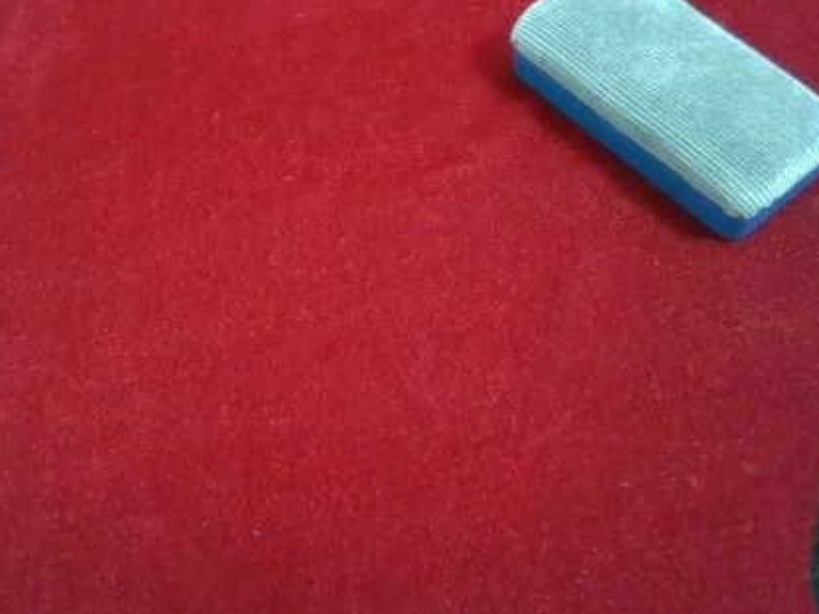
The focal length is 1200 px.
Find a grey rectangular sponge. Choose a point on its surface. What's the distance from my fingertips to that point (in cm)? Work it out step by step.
Where the fingertips would meet: pixel (324, 516), depth ≈ 12.0 cm
Grey rectangular sponge: pixel (676, 97), depth ≈ 40.7 cm
Ahead = object depth − fingertip depth = 40.7 − 12.0 = 28.7 cm
Right of the fingertips ≈ 12.7 cm
Down from the fingertips ≈ -7.5 cm
Straight-line distance = √(ahead² + right² + down²) = √(28.7² + 12.7² + (-7.5)²) = 32.3 cm
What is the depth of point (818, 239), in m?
0.406
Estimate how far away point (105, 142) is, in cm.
45.5
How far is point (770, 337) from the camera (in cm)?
38.8
